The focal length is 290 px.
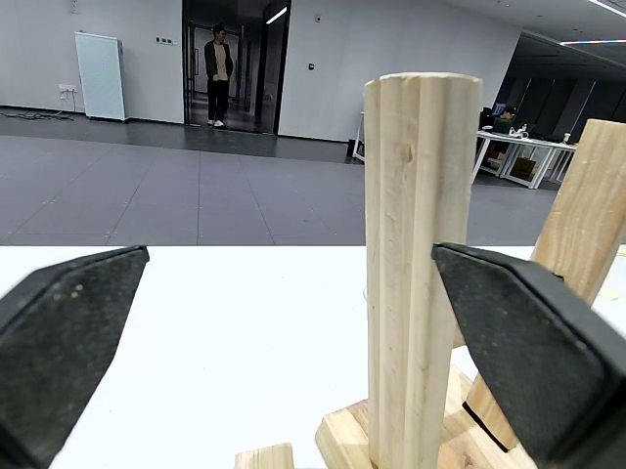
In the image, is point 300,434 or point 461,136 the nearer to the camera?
point 461,136

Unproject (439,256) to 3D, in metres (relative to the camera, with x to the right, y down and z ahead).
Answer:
(0.040, 0.004, 0.089)

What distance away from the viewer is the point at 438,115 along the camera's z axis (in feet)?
0.318

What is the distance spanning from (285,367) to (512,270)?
0.790ft

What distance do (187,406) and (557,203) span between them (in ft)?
0.972

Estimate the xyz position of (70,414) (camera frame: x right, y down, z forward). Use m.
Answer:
(-0.053, 0.038, 0.065)

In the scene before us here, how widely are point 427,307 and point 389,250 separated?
0.028m

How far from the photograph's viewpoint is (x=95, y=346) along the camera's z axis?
7.3cm

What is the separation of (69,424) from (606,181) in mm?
261

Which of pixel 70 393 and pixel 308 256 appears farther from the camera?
pixel 308 256

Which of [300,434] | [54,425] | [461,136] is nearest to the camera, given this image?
[54,425]

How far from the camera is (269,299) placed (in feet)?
1.158

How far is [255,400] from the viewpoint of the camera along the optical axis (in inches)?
9.37

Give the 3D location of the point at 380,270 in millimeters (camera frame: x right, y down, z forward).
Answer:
(31, 11, 129)

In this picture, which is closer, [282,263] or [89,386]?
[89,386]

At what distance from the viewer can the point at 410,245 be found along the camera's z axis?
11.5 cm

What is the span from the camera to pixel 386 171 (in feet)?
0.365

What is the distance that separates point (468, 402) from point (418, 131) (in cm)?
22.4

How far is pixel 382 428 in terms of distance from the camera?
0.162 meters

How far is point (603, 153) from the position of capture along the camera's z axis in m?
0.170

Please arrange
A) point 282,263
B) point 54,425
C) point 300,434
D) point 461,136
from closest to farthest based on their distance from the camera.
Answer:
point 54,425 → point 461,136 → point 300,434 → point 282,263

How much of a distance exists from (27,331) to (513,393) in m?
0.098

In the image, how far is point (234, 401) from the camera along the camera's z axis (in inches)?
9.22
